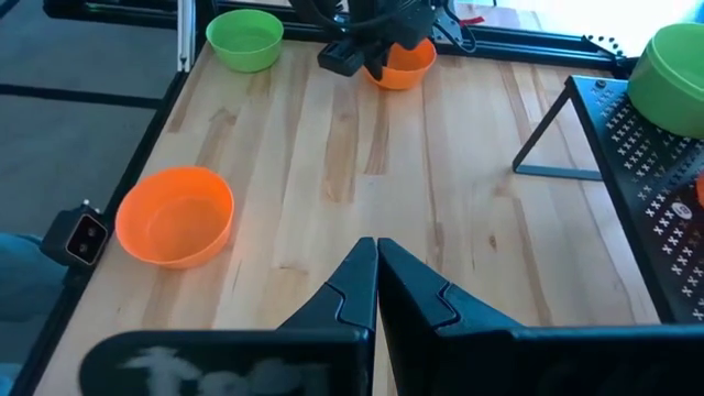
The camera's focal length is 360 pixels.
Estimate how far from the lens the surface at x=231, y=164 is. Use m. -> ~0.472 m.
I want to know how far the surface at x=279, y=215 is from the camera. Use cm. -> ~43.5 cm.
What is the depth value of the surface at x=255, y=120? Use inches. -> ~20.4 in.
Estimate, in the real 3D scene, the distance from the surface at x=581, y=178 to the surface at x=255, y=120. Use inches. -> ~18.5 in.
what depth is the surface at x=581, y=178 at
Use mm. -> ~497 mm.
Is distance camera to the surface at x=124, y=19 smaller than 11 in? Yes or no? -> No.
